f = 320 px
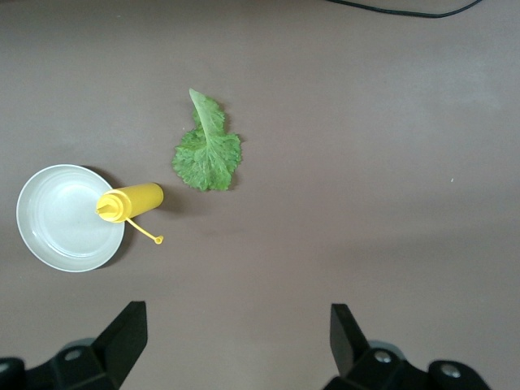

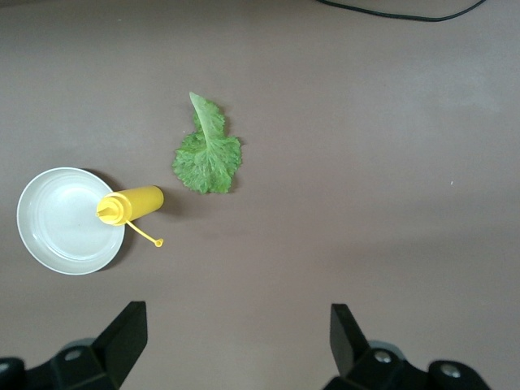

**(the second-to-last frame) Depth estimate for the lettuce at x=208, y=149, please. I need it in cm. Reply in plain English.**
Its depth is about 54.0 cm.

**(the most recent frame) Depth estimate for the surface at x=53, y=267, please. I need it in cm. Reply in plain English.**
The depth is 57.7 cm.

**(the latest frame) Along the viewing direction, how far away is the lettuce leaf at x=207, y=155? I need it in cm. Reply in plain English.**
Approximately 54.4 cm.

